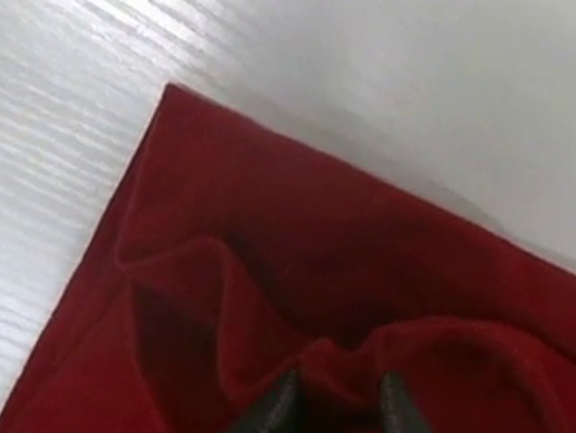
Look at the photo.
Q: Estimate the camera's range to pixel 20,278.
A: 20.4 cm.
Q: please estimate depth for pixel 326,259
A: 19.8 cm.
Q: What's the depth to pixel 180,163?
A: 19.7 cm.
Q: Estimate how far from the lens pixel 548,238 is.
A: 20.2 cm.
